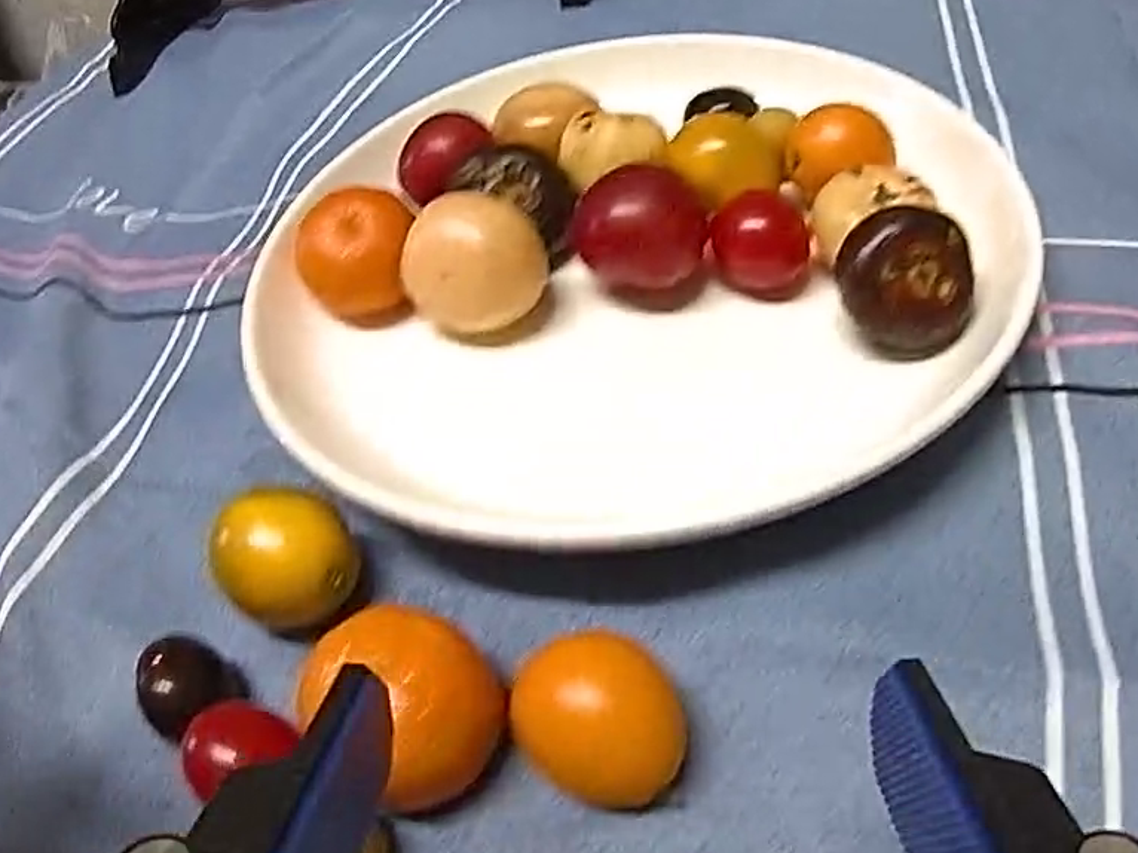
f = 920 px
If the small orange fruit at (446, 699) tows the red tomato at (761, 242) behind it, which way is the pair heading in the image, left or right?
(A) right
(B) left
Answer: (B) left
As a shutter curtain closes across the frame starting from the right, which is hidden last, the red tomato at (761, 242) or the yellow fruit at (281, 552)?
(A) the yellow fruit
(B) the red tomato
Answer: (A) the yellow fruit
